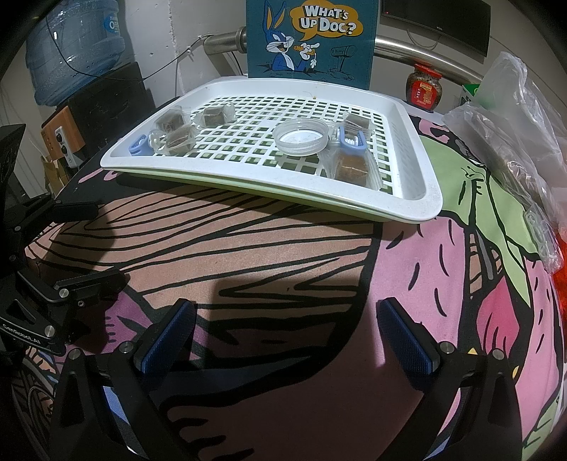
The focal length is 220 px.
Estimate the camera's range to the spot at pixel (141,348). 6.1 cm
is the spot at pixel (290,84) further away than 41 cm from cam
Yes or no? no
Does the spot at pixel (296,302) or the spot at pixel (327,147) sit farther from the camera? the spot at pixel (327,147)
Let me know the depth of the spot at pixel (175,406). 7.8 cm
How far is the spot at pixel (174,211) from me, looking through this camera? 16.0 cm
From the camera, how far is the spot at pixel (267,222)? 15.1 cm
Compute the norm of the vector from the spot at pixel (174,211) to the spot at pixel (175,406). 14.1 cm
